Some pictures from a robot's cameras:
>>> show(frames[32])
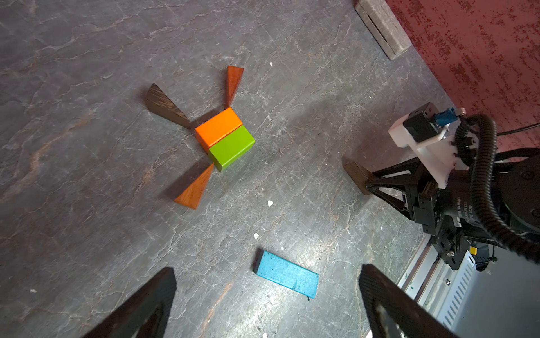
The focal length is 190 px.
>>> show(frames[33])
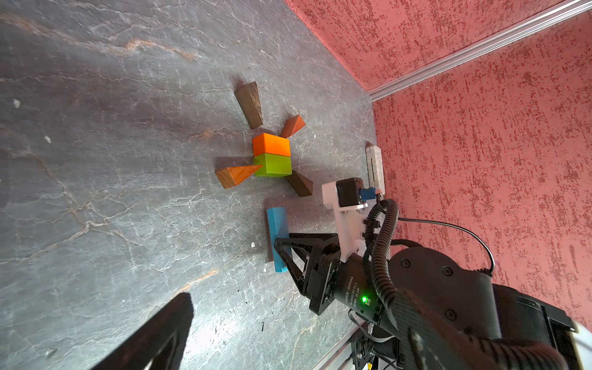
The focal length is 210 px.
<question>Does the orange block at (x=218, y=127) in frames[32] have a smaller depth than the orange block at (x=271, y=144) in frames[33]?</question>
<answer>yes</answer>
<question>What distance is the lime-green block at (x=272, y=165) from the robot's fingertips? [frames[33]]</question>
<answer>about 9.7 inches</answer>
